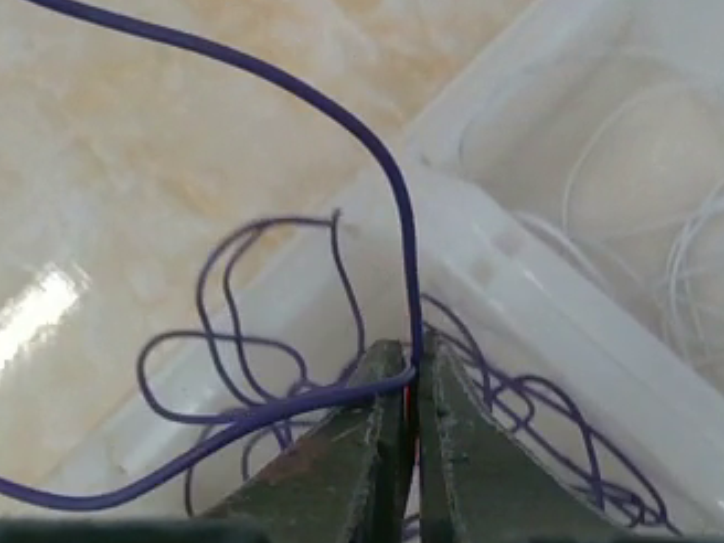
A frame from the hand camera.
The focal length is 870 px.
How far does the camera sit from point (226, 186) in millimeters? No need to be exact. Write numbers in words.
Three hundred six millimetres.
How far does the camera sit from point (312, 221) in millimeters? No need to be exact. Write numbers in words.
Three hundred millimetres.
How far does the camera sit from point (257, 140) in millimeters? No need to be exact. Write numbers in words.
Three hundred ten millimetres.
How far does the camera sit from point (435, 67) in millimeters? No need to be exact. Write numbers in words.
Three hundred ten millimetres.
